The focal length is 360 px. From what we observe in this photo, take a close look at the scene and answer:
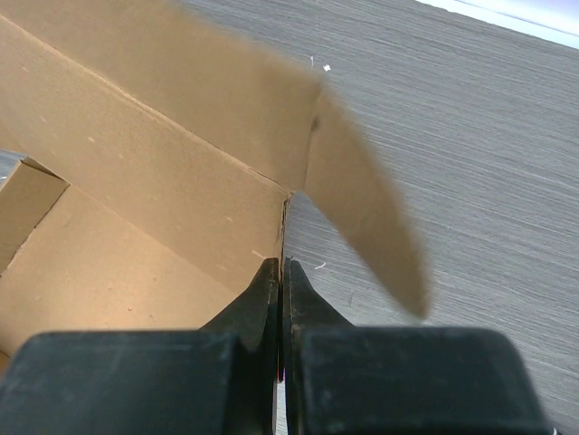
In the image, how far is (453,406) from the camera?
30 mm

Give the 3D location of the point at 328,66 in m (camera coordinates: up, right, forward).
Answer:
(0.166, 0.048, 0.380)

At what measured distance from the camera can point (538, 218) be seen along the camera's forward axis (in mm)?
357

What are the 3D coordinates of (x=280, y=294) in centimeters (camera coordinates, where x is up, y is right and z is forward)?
(-2.1, -0.1, 10.5)

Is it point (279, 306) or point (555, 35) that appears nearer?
point (279, 306)

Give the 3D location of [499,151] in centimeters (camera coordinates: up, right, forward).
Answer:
(7.2, 22.3, 36.5)

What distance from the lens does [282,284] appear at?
0.375ft

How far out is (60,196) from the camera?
0.368 m

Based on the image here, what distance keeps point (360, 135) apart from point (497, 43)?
0.592ft

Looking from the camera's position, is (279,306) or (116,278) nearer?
(279,306)

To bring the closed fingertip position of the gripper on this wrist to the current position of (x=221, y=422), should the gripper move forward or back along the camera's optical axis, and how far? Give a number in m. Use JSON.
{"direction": "back", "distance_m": 0.116}

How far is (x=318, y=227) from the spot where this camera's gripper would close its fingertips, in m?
0.216

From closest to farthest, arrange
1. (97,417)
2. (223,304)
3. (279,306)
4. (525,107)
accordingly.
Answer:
(97,417)
(279,306)
(223,304)
(525,107)

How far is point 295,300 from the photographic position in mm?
97

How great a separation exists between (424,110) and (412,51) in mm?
67

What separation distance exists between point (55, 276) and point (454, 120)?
1.453ft

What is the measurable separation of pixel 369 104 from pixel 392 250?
15.5cm

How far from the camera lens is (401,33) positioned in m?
0.382

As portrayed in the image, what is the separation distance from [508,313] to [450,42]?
0.288 m

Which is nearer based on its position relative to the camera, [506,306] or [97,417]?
[97,417]

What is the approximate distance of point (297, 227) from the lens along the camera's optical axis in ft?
1.189

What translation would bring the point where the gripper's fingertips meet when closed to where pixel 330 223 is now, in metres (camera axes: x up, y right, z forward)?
(0.016, 0.048, 0.209)

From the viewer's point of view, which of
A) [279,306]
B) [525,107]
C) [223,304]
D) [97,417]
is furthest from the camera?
[525,107]

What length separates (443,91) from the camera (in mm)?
374

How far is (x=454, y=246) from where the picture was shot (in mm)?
356

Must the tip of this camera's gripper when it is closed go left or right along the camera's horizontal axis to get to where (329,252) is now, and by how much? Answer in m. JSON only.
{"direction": "right", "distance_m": 0.048}

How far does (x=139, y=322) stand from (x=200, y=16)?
1.092 feet
